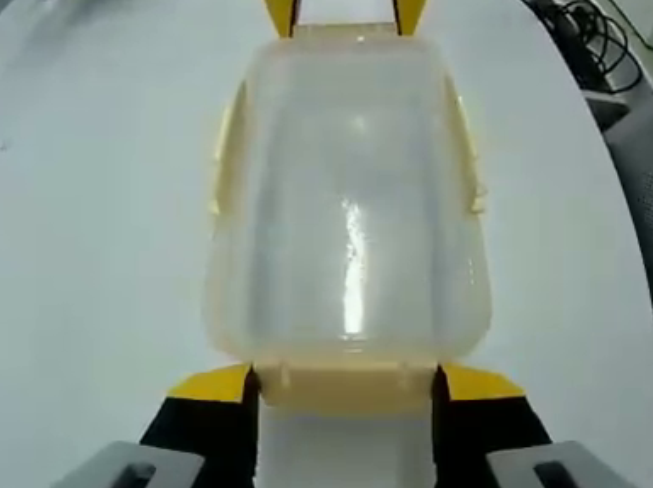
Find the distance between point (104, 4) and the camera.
0.40 meters
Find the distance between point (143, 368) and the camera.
0.20 meters
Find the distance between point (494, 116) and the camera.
0.23 meters
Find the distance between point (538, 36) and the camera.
0.27 meters
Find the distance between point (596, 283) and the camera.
0.18 meters
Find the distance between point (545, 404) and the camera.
0.16 meters
